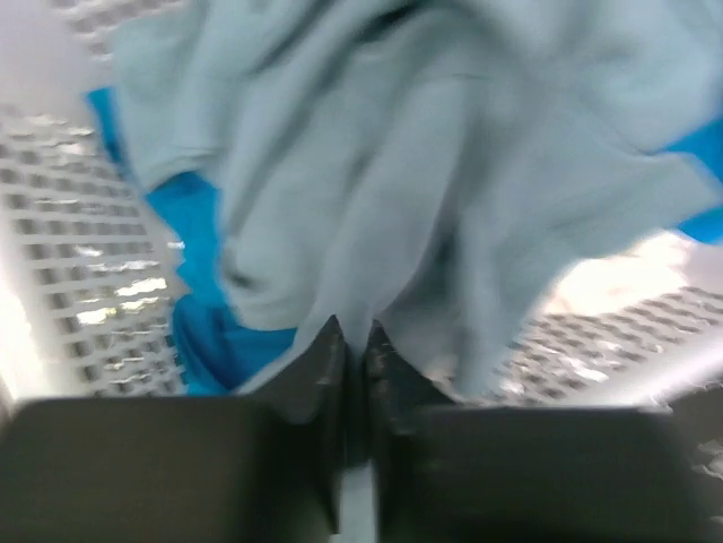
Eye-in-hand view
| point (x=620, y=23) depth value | 14 cm |
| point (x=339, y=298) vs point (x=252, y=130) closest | Point (x=339, y=298) |
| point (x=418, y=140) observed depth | 15 cm |
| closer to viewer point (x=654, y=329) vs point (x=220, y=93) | Point (x=220, y=93) |
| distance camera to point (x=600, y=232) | 17 cm |
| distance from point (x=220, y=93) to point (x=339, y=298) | 10 cm |
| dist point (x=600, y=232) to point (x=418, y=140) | 8 cm |
